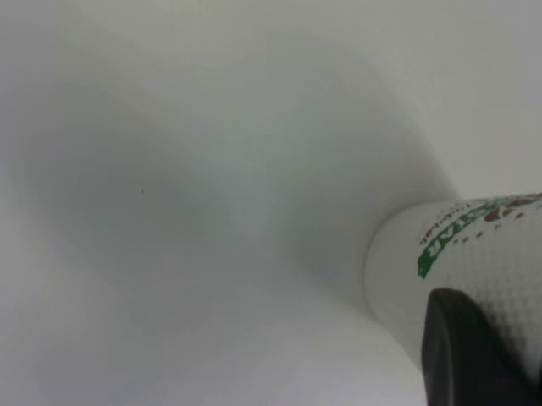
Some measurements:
What's the z-distance of pixel (322,350) from the camera? Measure in cm.
22.8
Determine the distance from pixel (106,308) to pixel (322,350). Measure in cm.
9.3
How far is pixel (246,200) from where the picture was taken? Measure in cm.
22.0
How far away from the viewer does pixel (106,308) sit? Measure in cm.
20.8
What's the depth to pixel (44,166)? Measure in cm.
20.4
camera to pixel (96,266) distance pls
Measure in cm.
20.7
depth of pixel (339,126)
Measure in cm.
22.7
